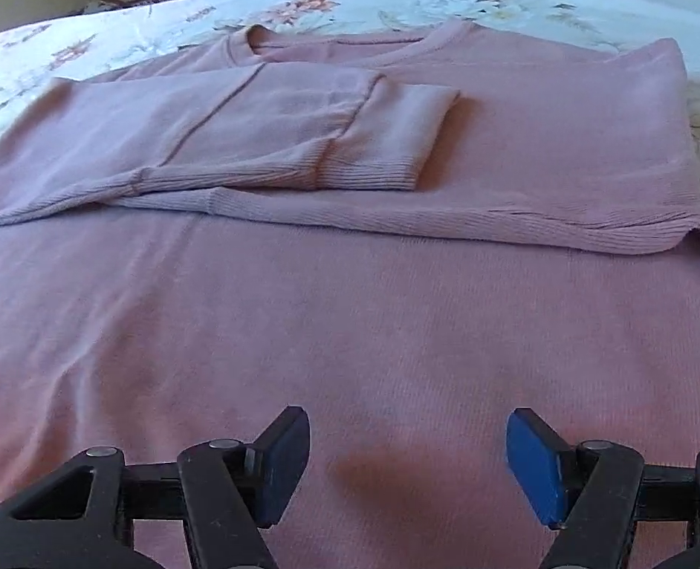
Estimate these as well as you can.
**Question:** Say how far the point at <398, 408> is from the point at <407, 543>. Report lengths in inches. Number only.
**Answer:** 1.8

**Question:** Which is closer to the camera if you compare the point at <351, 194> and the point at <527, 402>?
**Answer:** point at <527, 402>

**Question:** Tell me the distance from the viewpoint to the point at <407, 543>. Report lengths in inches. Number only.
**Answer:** 5.6

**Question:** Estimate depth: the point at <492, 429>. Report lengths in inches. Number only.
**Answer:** 6.4

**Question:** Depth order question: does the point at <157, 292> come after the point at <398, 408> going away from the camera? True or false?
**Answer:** True

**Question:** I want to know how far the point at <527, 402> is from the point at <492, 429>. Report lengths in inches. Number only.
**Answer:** 0.6

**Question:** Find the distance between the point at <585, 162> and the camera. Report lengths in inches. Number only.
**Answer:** 9.8

